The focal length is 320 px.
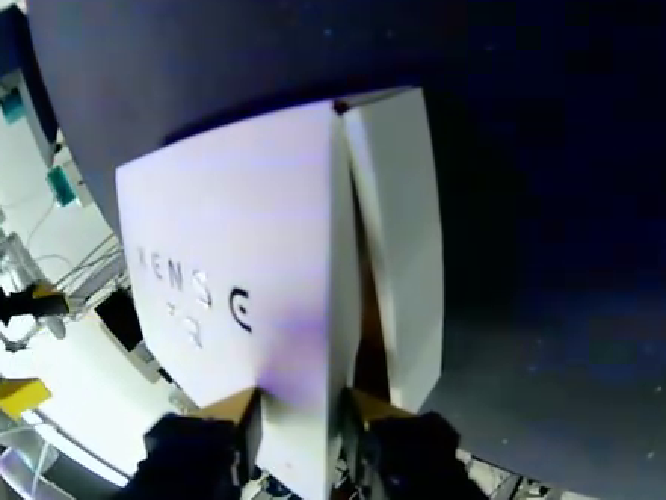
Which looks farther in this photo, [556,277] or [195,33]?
[195,33]

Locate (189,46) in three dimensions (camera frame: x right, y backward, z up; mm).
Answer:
(-69, -124, 106)

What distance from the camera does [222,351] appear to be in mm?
114

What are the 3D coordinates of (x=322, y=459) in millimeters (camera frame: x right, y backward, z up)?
(-2, -96, -76)

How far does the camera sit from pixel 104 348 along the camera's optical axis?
257.7cm

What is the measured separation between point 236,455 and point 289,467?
6.3 cm

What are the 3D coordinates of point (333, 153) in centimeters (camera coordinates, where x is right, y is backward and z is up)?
(0.0, -7.1, 2.2)

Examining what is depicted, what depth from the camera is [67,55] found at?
0.228 meters

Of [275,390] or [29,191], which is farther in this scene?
[29,191]

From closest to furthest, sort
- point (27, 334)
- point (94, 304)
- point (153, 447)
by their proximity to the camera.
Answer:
1. point (153, 447)
2. point (27, 334)
3. point (94, 304)

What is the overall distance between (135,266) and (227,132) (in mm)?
148

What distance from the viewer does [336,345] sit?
0.270 ft

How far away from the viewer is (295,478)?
0.114 metres

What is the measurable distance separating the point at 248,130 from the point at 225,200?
0.94 inches

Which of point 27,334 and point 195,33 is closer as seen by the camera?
point 195,33

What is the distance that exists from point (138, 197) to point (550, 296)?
0.206 m

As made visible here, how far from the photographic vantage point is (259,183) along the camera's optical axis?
0.281ft

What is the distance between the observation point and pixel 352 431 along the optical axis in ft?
0.278

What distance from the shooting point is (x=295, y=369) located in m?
0.089

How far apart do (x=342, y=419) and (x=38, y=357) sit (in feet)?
11.867

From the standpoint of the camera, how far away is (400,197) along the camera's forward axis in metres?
0.083

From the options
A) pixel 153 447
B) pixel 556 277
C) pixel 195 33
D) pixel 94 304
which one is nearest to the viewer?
pixel 153 447

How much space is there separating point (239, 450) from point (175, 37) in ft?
0.612
